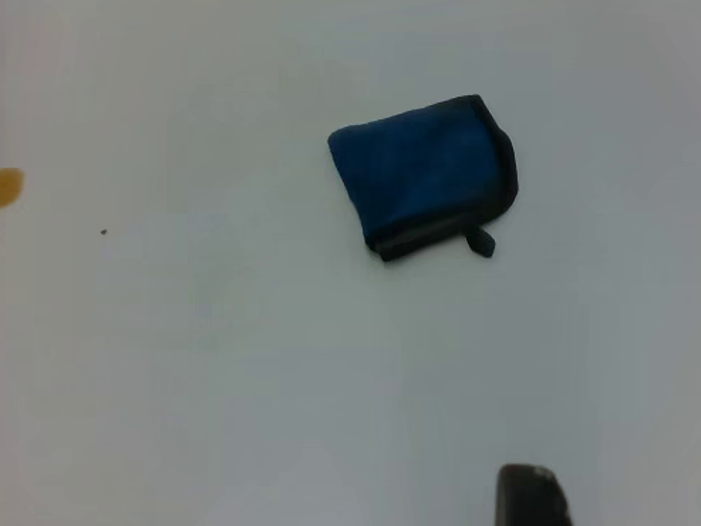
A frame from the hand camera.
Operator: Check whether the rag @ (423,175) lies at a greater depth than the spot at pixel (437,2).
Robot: no
